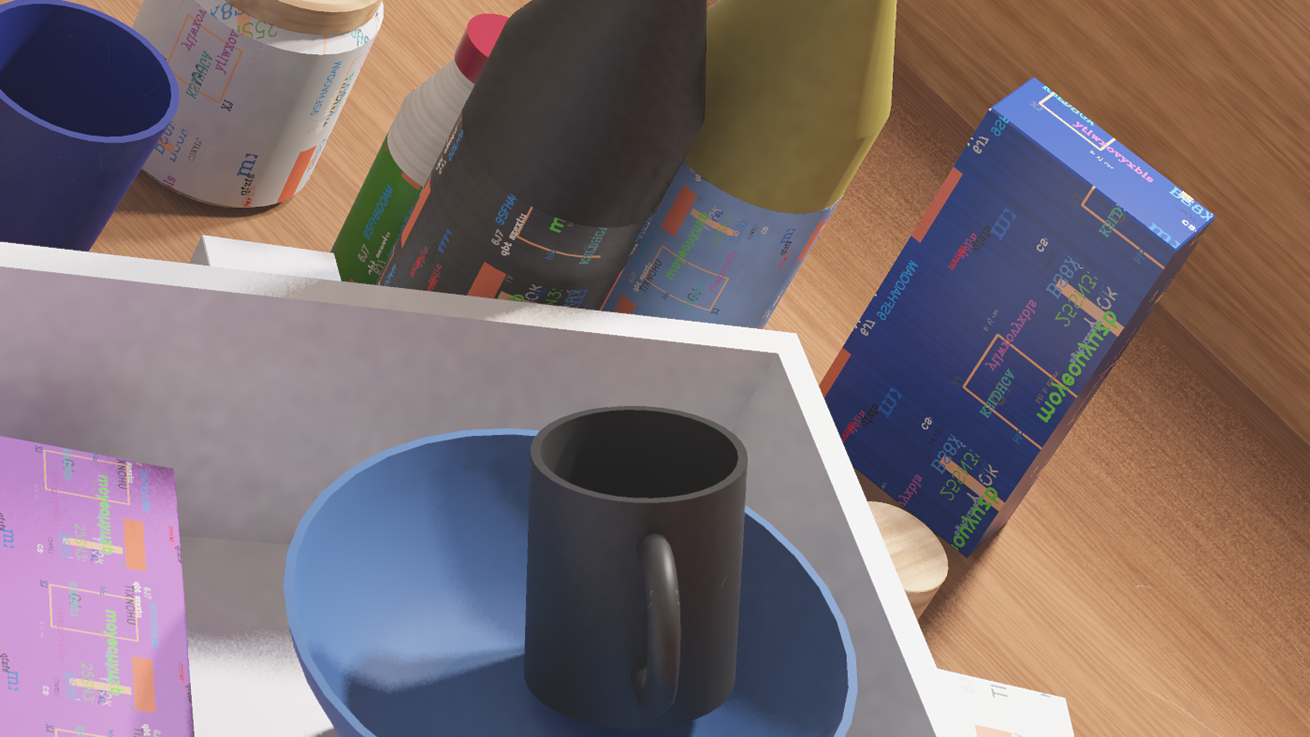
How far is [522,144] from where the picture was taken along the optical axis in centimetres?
121.4

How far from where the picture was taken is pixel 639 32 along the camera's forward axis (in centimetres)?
119.4

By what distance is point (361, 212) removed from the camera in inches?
52.84

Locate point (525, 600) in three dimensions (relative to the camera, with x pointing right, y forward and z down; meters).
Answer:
(-0.043, 1.189, 0.077)

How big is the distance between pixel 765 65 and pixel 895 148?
0.38 metres

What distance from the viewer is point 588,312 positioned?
124.6 cm

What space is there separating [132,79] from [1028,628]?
0.41m

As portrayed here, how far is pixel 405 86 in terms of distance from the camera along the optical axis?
1.51 meters

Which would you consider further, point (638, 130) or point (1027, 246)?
point (1027, 246)

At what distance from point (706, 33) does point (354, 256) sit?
170 millimetres

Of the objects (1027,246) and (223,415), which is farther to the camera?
(1027,246)

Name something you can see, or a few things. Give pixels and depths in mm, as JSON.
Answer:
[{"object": "box", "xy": [1006, 313], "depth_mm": 1379}]

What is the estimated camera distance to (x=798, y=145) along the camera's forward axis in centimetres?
126.2

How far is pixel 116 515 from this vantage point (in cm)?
114.6

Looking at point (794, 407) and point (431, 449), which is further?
point (794, 407)

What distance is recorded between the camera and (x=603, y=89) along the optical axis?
3.935 feet

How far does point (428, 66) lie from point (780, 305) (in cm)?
18.0

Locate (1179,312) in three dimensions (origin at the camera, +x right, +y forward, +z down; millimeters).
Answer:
(235, 1617, -25)
